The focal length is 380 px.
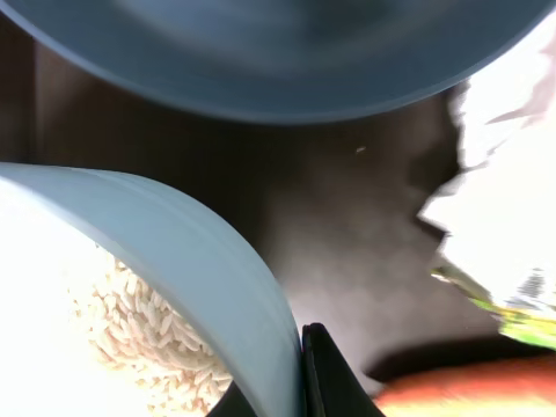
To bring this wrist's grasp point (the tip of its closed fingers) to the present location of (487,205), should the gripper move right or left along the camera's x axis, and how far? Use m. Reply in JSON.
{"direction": "right", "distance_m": 0.069}

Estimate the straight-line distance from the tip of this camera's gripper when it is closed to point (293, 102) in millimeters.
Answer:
64

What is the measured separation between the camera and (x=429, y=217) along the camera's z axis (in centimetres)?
13.2

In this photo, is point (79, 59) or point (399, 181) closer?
point (79, 59)

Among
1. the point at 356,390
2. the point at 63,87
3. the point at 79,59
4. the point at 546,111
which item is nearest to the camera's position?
the point at 356,390

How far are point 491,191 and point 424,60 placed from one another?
0.05 m

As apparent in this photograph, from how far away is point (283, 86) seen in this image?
0.391 ft

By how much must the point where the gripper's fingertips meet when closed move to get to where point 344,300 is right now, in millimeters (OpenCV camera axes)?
(24, 4, 59)

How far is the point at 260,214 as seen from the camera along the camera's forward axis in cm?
14.8

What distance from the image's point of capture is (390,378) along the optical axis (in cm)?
15.9

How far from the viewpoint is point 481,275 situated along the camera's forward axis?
0.438ft

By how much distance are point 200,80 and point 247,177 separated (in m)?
0.04

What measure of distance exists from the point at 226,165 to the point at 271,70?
1.53 inches

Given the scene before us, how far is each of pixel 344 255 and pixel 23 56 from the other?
14.0cm

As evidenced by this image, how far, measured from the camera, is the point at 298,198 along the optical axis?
148 mm

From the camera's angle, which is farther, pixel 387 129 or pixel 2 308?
pixel 387 129

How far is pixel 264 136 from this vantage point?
14.5 centimetres

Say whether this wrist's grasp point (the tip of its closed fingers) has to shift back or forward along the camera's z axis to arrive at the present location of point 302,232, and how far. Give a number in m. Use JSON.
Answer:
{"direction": "forward", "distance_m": 0.055}

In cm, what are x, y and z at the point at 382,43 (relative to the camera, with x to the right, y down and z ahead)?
(3.6, -5.7, 12.8)

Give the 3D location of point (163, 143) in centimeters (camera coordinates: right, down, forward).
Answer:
(-4.3, -2.5, 14.4)

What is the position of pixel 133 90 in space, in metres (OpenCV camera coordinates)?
(-0.035, -0.029, 0.093)

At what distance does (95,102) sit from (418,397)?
164 millimetres

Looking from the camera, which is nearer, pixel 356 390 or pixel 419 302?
pixel 356 390

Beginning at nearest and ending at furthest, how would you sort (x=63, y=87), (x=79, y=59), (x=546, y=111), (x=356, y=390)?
1. (x=356, y=390)
2. (x=79, y=59)
3. (x=546, y=111)
4. (x=63, y=87)

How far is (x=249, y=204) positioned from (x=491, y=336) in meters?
0.12

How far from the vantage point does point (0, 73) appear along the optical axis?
0.452 feet

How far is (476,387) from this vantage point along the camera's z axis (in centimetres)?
14.1
